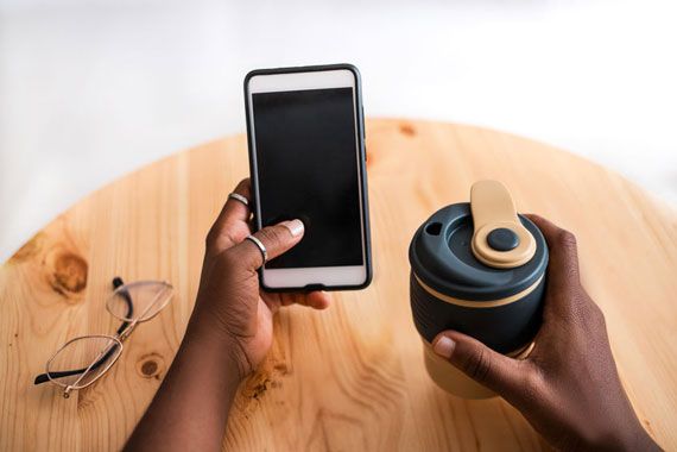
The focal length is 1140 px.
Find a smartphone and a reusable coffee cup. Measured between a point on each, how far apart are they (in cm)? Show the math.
Smartphone: pixel (311, 174), depth ≈ 81.4 cm
Reusable coffee cup: pixel (478, 281), depth ≈ 68.1 cm
Difference in the image plane ≈ 12.3 cm
Depth difference = 81.4 - 68.1 = 13.3 cm
Total distance = √(difference in the image plane² + depth difference²) = √(12.3² + 13.3²) = 18.1 cm
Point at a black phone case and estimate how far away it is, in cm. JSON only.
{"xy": [361, 170], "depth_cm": 80.7}
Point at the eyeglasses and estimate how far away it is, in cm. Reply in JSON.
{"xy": [103, 345], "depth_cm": 82.0}
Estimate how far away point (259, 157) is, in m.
0.821
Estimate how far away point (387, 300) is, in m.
0.837
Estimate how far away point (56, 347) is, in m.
0.820
